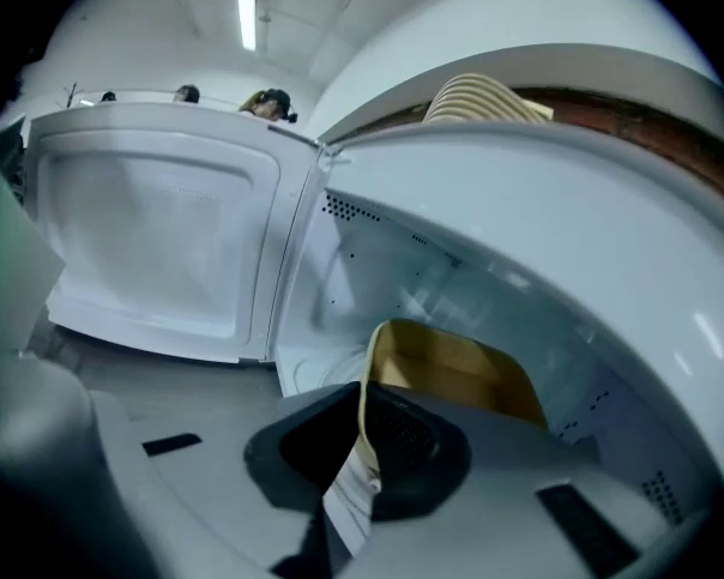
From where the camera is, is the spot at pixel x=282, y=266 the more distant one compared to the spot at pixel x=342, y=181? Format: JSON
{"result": true}
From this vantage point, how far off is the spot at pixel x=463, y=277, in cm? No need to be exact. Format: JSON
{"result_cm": 26}
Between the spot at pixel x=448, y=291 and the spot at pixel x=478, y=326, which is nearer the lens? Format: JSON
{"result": "spot at pixel x=478, y=326"}
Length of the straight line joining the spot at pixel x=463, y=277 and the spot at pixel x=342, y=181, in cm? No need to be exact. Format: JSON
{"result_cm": 24}
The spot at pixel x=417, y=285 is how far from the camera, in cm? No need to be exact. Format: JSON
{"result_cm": 27}
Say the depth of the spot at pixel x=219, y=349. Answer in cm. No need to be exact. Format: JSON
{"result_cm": 17}
